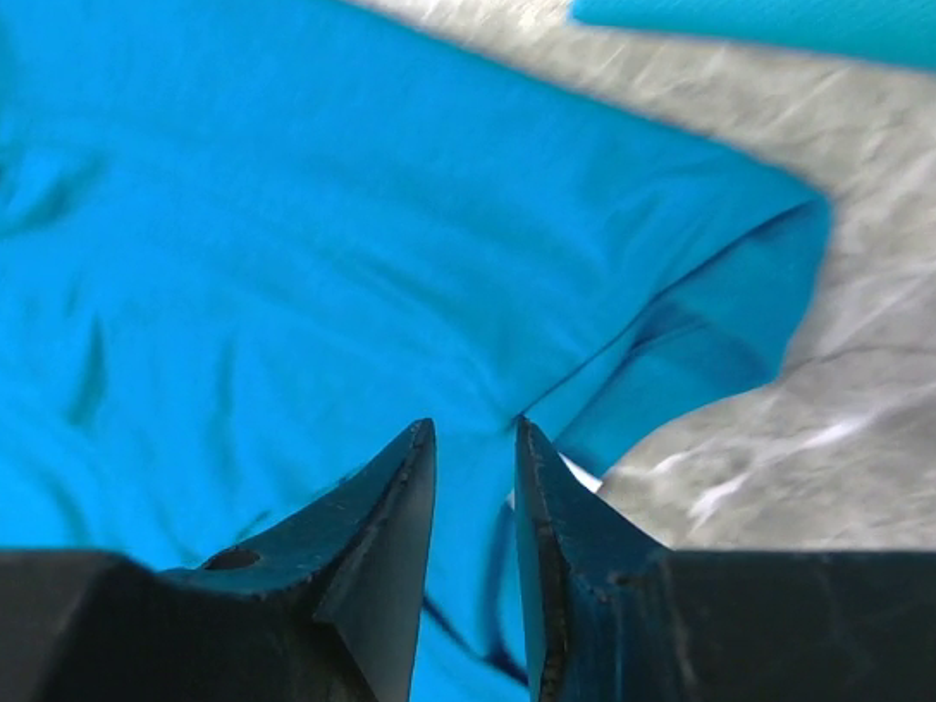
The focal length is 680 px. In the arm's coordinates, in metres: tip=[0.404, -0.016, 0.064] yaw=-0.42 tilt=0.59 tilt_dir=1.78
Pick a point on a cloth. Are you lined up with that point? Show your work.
Cloth: pixel (255, 227)
Where the gripper would land: (545, 352)
Error right in the picture ≈ -0.095 m
Error up in the picture ≈ 0.028 m
Picture right, in the arm's axes = (cos(yaw), sin(yaw)) = (cos(-0.42), sin(-0.42)) = (0.913, -0.408)
Picture up, in the arm's axes = (-sin(yaw), cos(yaw)) = (0.408, 0.913)
Move = error right * picture right + error up * picture up = -0.095 * (0.913, -0.408) + 0.028 * (0.408, 0.913) = (-0.075, 0.064) m
New position = tip + move = (0.404, -0.016) + (-0.075, 0.064) = (0.329, 0.048) m
Length of the move = sqrt((-0.075)^2 + 0.064^2) = 0.099 m
Lined up (within 0.02 m)? 0.099 >= 0.02, so no
